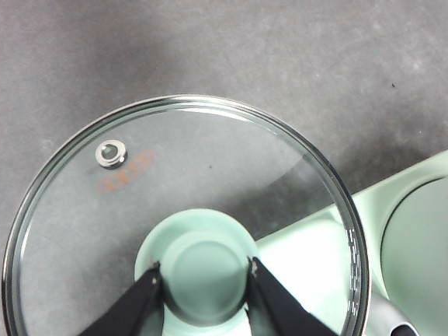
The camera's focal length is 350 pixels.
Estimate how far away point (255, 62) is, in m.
0.387
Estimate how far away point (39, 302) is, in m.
0.333
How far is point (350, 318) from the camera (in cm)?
15.6
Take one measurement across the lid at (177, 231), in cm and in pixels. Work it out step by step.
Physical size ≈ 15.0 cm
Endpoints: (11, 231), (362, 233)
Size in pixels = sqrt((362 - 11)^2 + (233 - 231)^2) = 351 px
